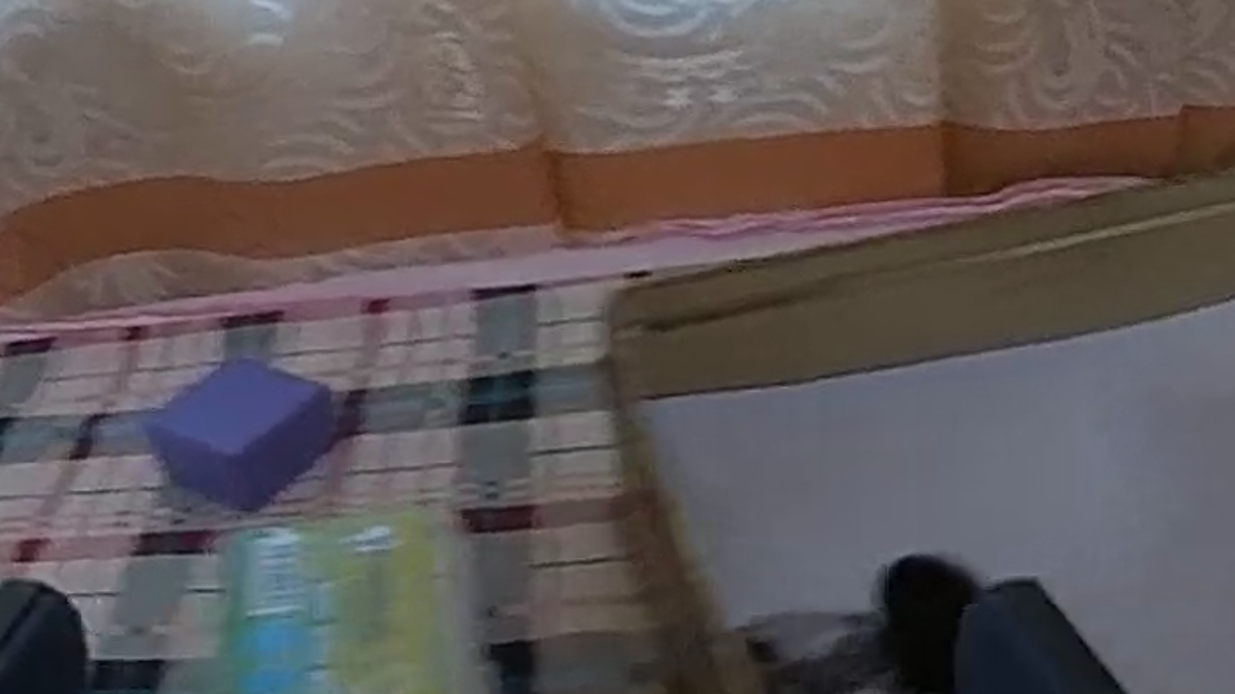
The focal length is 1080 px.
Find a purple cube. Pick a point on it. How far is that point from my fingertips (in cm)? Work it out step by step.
Where the fingertips would meet: at (514, 567), depth ≈ 13.1 cm
Purple cube: at (248, 429), depth ≈ 27.1 cm
Forward = object depth - fingertip depth = 27.1 - 13.1 = 14.0 cm
Right of the fingertips ≈ -6.9 cm
Down from the fingertips ≈ 0.2 cm
Distance = √(forward² + right² + down²) = √(14.0² + (-6.9)² + 0.2²) = 15.6 cm
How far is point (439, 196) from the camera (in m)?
0.374
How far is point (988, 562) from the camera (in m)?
0.211
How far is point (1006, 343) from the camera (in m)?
0.271
